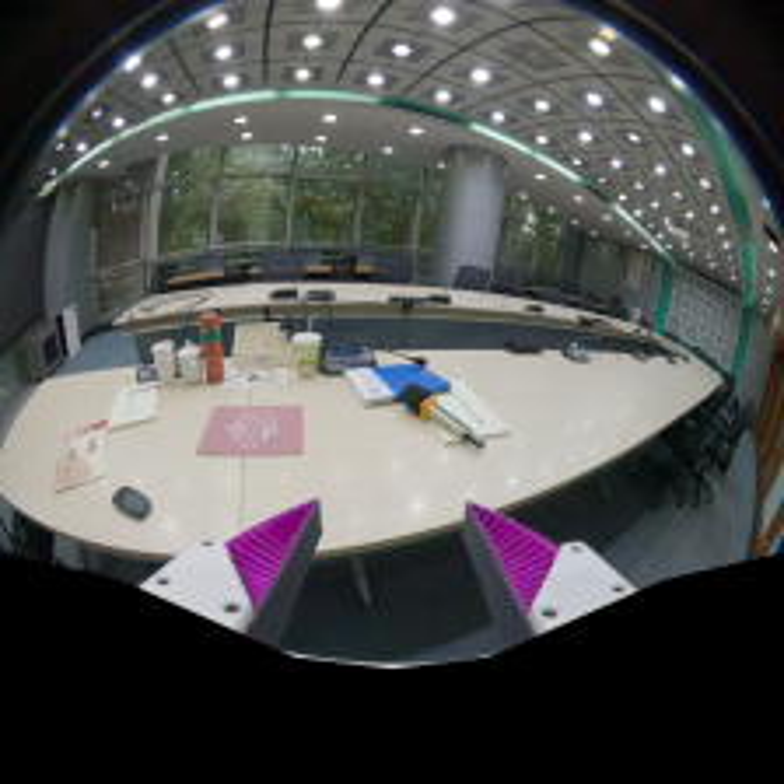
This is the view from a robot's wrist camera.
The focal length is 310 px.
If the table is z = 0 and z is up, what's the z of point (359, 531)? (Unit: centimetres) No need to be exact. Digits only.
0

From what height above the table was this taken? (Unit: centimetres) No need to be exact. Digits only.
45

